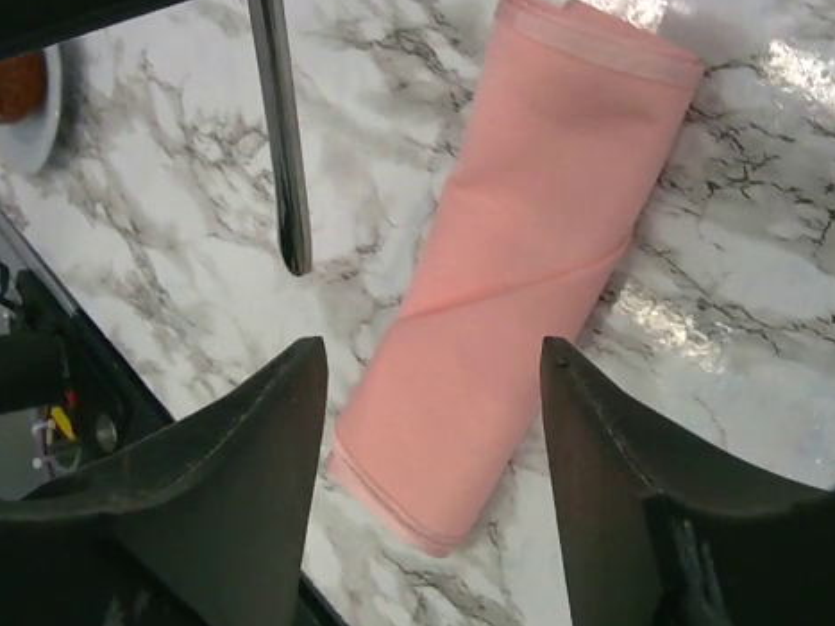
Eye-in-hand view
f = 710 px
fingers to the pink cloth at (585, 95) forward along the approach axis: 4.9 in.
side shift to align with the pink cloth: Right 2.0 in.
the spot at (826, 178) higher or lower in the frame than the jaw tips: Higher.
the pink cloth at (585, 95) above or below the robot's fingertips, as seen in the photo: Above.
